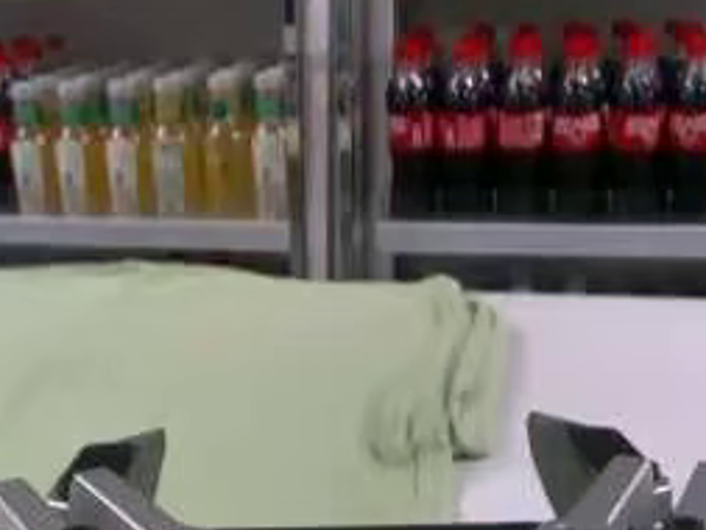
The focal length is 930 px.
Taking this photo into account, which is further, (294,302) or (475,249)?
(475,249)

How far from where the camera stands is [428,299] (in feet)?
2.043

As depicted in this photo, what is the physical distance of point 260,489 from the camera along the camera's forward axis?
1.308ft

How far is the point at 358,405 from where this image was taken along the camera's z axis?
476 mm

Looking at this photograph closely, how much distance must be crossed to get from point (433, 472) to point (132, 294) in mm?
288

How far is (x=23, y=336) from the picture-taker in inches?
21.72

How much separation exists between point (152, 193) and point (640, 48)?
653mm

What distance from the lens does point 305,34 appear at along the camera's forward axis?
3.581 feet

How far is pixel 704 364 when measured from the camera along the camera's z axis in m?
0.532

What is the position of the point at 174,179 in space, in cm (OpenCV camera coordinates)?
(-23.6, -11.2, 121.0)

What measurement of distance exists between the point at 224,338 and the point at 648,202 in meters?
0.779

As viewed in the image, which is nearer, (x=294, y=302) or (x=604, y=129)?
(x=294, y=302)

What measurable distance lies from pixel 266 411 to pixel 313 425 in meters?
0.028

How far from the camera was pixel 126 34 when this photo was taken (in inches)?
56.29

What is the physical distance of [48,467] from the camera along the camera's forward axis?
16.21 inches

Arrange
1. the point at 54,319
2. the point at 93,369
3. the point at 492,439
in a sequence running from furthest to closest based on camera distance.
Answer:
the point at 54,319
the point at 93,369
the point at 492,439

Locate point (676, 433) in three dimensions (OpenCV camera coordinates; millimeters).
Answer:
(156, 81, 451)

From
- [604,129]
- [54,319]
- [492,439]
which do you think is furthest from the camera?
[604,129]

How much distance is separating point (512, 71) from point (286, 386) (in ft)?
2.375

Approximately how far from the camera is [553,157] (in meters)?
1.153

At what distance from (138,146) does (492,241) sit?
480 mm

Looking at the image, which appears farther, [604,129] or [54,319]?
[604,129]

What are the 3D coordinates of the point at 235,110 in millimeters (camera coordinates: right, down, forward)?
(-152, -200, 1188)
